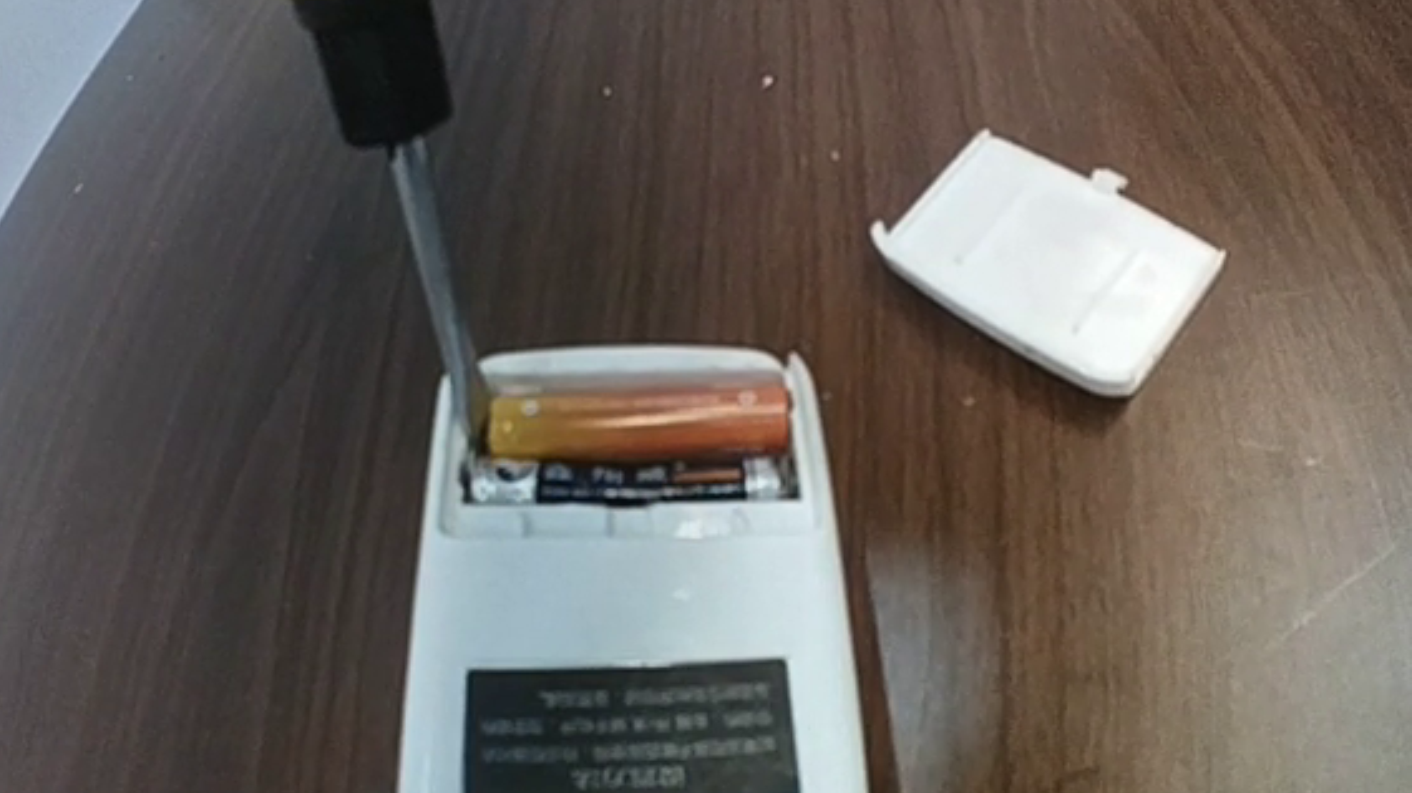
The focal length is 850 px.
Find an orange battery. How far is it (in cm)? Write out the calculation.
Pixel: (638, 419)
Opposite edges: (488, 423), (788, 415)
Apparent span = √((788 − 488)² + (423 − 415)²) = 300 px
Actual span ≈ 4.2 cm
Distance = focal length × actual span / apparent span = 850 × 4.2 / 300 = 11.9 cm
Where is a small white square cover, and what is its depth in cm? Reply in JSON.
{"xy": [1028, 247], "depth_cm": 12.2}
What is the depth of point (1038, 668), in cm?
9.7
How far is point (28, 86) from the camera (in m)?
0.51
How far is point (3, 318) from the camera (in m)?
0.36
